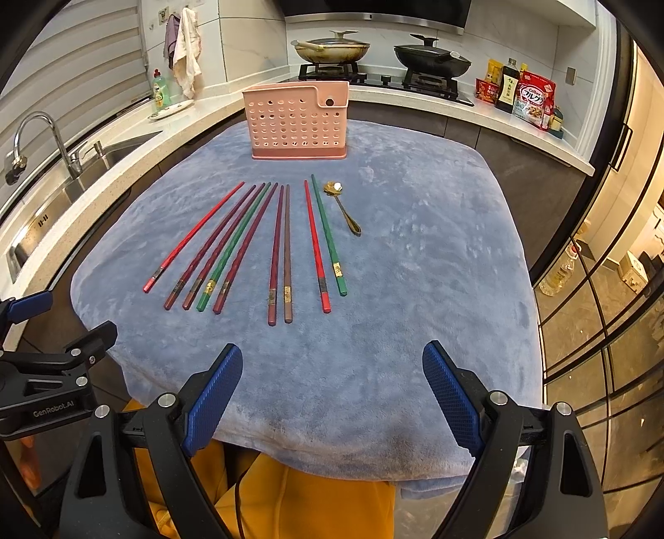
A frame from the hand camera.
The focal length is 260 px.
sensor-to-point column 493, row 100 distance (centimetres):
79.0
point column 295, row 234 depth (centimetres):
31.7
camera depth of point column 211, row 250 (centimetres):
30.1
depth at point column 395, row 257 (centimetres):
29.3
